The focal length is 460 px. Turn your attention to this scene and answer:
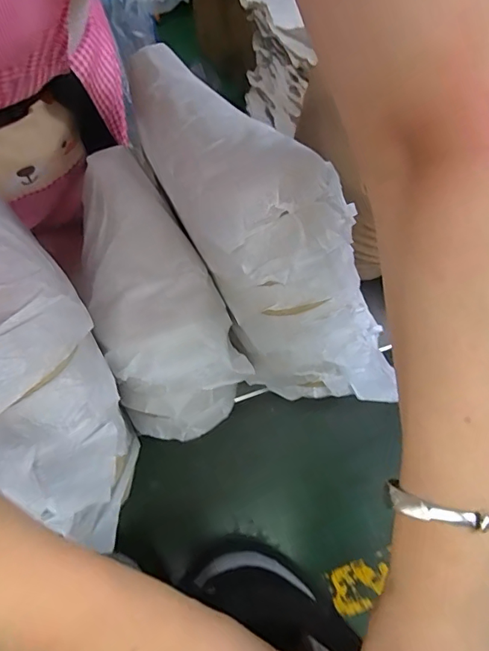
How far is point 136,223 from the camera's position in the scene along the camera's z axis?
352 mm

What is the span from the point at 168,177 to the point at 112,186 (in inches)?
2.52

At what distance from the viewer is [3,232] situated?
30.1 cm

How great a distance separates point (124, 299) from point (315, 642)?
259 mm

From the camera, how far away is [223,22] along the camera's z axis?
4.296 feet

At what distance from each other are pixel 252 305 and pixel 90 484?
158mm

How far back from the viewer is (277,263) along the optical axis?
0.938 ft

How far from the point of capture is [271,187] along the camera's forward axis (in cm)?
26.3

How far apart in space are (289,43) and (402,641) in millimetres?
686

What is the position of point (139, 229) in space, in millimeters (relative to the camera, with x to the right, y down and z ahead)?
(-81, -74, 350)

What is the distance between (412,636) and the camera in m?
0.199

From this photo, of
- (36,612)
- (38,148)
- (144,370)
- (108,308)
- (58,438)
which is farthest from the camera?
(38,148)

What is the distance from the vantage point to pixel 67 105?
1.239ft

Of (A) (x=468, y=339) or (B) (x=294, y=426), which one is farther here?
(B) (x=294, y=426)

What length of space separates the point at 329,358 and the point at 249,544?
0.168m

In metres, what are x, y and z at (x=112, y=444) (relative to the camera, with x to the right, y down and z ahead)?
(-0.082, 0.074, 0.284)

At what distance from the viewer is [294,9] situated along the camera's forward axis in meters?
0.676

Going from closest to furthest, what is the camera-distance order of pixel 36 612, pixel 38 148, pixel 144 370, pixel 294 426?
pixel 36 612 → pixel 144 370 → pixel 38 148 → pixel 294 426

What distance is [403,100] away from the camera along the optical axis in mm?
181

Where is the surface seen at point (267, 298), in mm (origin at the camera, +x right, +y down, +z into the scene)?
(15, -18, 304)

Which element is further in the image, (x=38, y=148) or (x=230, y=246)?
(x=38, y=148)
